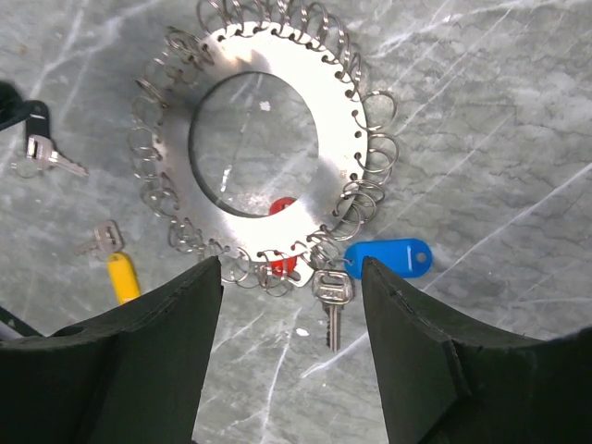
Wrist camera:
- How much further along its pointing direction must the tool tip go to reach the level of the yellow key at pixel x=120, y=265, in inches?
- 2.5 inches
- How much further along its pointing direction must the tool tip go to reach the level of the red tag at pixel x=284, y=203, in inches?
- 2.6 inches
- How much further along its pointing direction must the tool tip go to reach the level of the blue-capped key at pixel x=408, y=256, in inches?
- 1.2 inches
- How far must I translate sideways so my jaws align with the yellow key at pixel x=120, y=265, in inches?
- Left 5.1 inches
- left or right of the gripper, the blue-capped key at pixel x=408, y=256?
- Right
